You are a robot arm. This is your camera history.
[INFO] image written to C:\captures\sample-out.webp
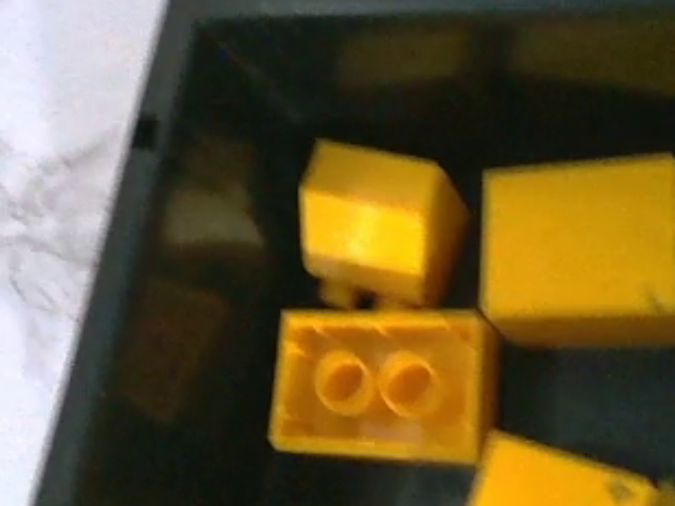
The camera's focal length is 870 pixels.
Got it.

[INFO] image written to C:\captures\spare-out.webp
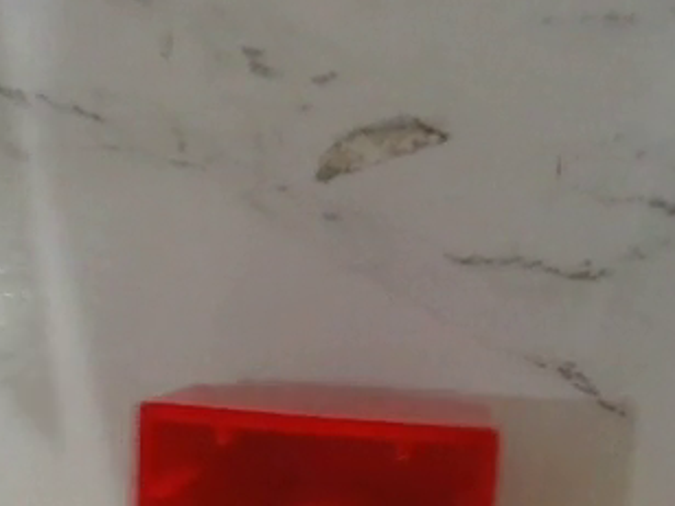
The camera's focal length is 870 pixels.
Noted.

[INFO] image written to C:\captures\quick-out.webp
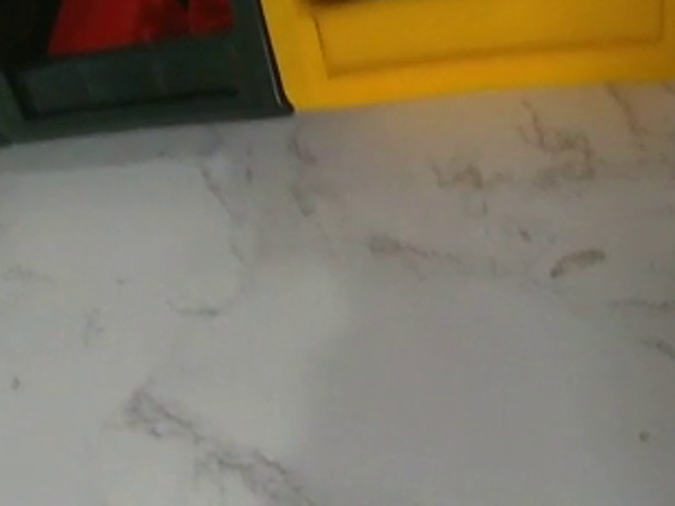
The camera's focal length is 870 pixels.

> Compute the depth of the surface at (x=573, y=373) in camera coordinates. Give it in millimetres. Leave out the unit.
228
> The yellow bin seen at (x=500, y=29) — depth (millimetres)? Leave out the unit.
232
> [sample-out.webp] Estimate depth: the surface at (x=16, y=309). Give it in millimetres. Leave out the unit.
277
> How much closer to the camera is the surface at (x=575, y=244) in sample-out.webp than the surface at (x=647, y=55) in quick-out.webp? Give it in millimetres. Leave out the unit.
41
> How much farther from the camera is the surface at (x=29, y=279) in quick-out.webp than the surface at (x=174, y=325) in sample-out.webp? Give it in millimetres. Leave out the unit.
150
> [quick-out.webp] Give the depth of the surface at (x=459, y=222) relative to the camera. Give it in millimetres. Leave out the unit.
259
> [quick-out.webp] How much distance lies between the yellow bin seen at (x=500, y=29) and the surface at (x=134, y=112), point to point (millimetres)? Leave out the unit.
123
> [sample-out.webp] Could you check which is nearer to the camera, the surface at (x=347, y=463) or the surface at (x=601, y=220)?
surface at (x=601, y=220)
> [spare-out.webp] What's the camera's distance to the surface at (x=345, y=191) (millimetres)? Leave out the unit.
97
